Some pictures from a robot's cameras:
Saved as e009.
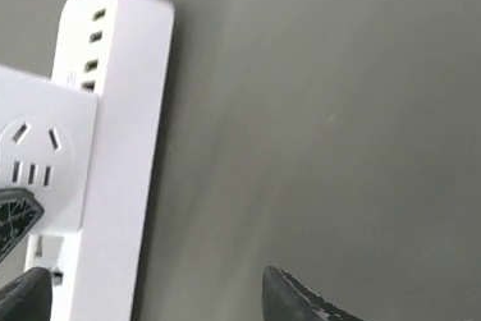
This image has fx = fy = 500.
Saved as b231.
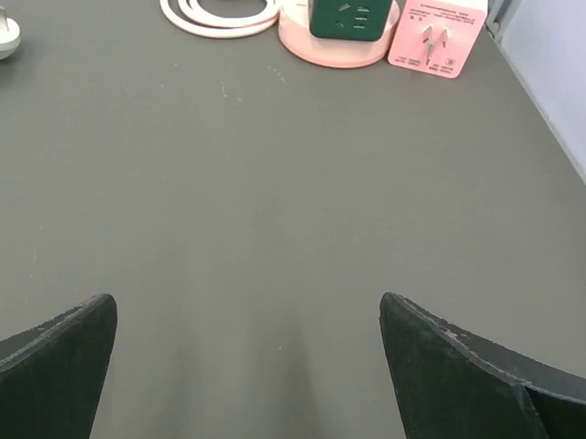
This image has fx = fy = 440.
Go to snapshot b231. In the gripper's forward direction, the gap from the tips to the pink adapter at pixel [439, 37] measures 266 millimeters.
